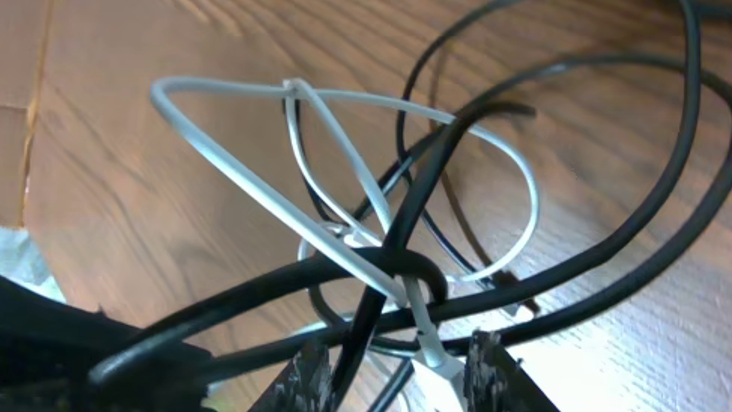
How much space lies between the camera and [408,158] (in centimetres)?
29.1

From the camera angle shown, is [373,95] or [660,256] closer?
[660,256]

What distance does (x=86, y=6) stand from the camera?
2.112 feet

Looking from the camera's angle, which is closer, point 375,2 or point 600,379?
point 600,379

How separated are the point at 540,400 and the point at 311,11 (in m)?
0.335

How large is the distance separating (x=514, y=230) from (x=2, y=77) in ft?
2.700

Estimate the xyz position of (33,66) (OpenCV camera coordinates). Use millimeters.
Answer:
(-509, -214, 765)

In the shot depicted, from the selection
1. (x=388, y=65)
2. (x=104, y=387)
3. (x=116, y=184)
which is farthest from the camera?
(x=116, y=184)

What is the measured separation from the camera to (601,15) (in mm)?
218

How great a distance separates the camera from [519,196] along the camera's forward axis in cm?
24.7

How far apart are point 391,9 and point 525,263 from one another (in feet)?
0.570

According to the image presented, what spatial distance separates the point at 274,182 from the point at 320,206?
0.186 feet

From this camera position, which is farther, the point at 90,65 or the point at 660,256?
the point at 90,65

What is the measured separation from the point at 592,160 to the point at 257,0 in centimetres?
29.4

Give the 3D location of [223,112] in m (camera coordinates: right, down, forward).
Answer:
(-0.124, -0.082, 0.430)

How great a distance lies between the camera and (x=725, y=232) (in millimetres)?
187

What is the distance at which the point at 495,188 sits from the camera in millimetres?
256

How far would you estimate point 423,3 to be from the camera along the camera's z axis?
0.936 ft

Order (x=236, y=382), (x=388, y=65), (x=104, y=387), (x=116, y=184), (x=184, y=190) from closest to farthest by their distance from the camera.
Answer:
(x=104, y=387)
(x=388, y=65)
(x=236, y=382)
(x=184, y=190)
(x=116, y=184)

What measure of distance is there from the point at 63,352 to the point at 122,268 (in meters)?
0.537

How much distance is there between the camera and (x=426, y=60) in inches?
11.19

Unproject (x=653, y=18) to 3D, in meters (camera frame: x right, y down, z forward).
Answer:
(0.124, -0.081, 0.204)

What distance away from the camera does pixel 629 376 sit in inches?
8.35
